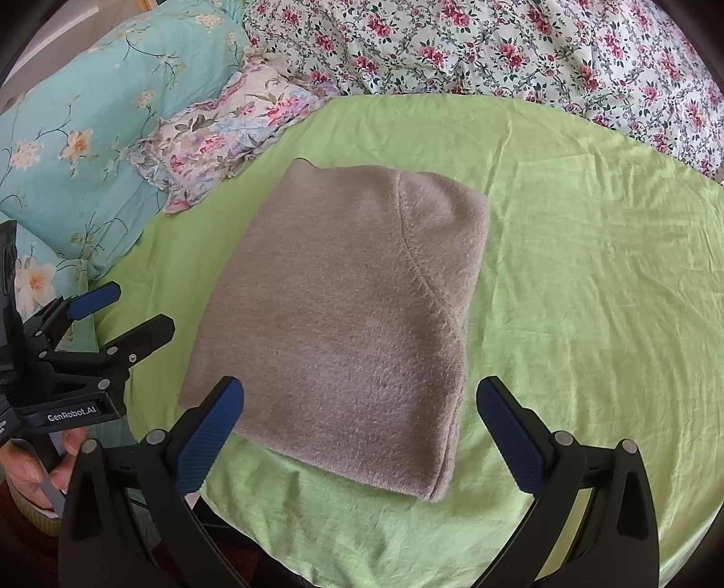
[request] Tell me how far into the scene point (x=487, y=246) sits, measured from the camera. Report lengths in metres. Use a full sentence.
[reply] The distance between the lens and point (x=487, y=246) is 0.248 m.
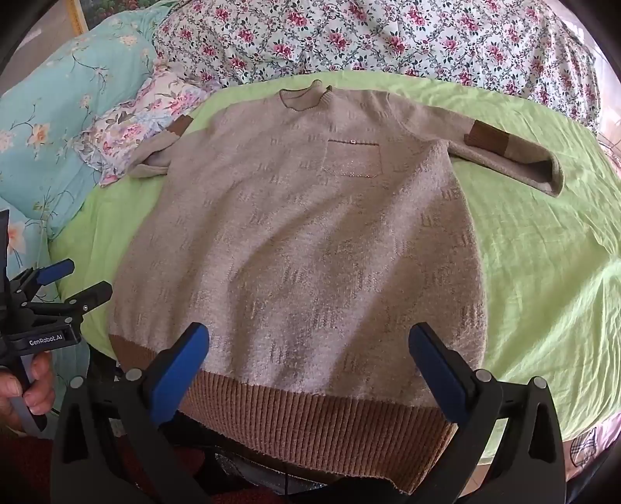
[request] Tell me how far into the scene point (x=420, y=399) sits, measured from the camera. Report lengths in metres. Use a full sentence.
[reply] The distance between the lens and point (x=420, y=399) is 0.134 m.
